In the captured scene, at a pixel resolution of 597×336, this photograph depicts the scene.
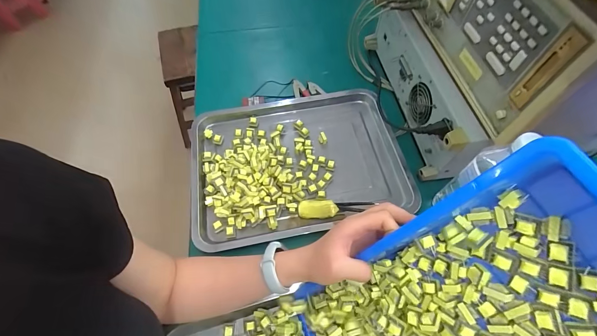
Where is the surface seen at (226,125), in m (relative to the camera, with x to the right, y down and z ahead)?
(-0.150, -0.089, 0.594)

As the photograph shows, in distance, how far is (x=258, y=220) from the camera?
0.482 m

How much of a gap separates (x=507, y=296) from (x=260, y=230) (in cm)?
34.9

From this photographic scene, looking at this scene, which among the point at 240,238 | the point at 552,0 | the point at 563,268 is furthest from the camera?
the point at 240,238

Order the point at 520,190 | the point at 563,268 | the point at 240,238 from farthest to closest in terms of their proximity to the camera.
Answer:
the point at 240,238
the point at 520,190
the point at 563,268

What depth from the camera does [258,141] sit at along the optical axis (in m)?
0.569

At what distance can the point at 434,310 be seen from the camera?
11.87 inches

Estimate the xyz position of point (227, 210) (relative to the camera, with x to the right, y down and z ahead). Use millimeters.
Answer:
(-122, 73, 485)

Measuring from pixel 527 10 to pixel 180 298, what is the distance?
55.8 centimetres

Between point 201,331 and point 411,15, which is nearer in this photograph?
point 201,331

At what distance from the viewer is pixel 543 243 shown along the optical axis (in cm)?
23.4

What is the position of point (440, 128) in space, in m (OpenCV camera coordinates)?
(0.232, -0.064, 0.467)

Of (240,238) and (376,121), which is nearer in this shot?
(240,238)

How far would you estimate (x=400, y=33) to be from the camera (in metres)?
0.563

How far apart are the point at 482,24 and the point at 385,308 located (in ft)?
1.307

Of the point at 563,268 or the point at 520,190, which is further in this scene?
the point at 520,190

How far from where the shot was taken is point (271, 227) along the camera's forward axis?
1.591 ft

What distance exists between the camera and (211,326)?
1.385 feet

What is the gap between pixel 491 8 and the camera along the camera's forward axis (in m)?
0.382

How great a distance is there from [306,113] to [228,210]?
264mm

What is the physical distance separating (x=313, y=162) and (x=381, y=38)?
1.116 ft

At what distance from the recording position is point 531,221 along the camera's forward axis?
9.45 inches

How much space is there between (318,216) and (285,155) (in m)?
0.139
